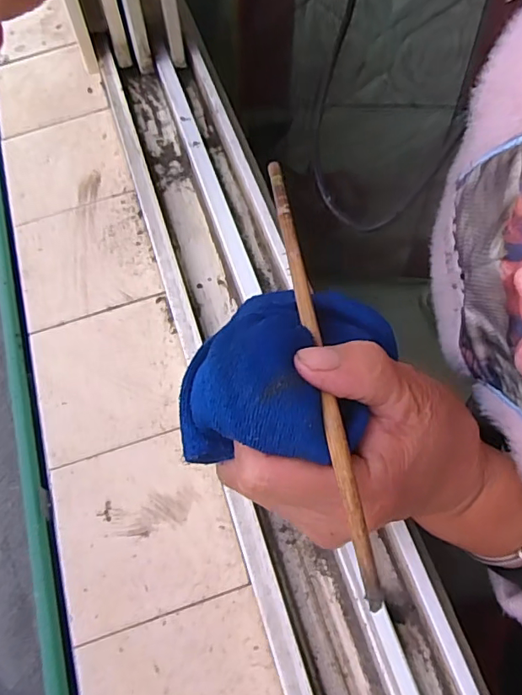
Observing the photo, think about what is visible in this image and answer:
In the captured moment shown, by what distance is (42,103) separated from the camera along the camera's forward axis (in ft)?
1.505

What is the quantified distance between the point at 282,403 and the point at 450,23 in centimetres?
92.8

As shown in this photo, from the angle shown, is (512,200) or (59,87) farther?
(59,87)

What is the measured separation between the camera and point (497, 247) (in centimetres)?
19.5

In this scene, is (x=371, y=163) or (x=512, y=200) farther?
(x=371, y=163)

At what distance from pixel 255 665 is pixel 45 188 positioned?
0.373 m

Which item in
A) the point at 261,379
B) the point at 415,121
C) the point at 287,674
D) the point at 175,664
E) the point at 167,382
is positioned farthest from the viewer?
the point at 415,121

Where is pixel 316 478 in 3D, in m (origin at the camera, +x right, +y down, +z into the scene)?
(0.020, 0.046, 0.181)

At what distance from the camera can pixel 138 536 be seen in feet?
0.972

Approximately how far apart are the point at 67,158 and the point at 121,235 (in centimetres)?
9.7

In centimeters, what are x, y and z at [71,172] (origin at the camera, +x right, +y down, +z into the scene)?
(-15.4, -14.3, 42.1)

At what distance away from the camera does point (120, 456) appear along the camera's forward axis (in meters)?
0.318

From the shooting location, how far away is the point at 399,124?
3.184ft

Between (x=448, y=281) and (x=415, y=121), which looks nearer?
(x=448, y=281)

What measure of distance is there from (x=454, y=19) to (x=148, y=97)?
675mm

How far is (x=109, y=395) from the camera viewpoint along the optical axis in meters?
0.335

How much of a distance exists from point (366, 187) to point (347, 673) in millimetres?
975

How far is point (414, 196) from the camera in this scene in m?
1.072

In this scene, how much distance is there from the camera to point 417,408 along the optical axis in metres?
0.200

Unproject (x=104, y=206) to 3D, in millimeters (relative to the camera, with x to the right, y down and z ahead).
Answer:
(-123, -110, 404)

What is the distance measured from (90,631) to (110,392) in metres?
0.139

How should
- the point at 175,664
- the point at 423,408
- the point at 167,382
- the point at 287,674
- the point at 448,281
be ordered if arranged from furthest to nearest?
the point at 167,382
the point at 448,281
the point at 175,664
the point at 287,674
the point at 423,408

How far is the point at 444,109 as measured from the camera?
93.8cm
